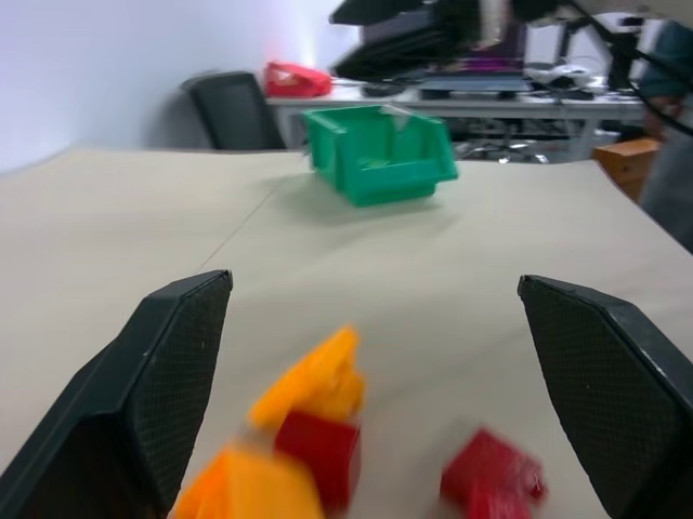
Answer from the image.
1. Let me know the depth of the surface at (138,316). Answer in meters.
Approximately 0.07m.
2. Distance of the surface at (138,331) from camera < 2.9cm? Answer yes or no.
No
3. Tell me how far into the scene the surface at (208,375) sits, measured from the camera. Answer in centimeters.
9cm, roughly.
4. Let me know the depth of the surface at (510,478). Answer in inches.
Maybe 7in.
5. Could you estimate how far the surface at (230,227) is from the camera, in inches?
The camera is 19in from the surface at (230,227).
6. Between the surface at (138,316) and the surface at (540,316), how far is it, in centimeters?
Close to 8cm.
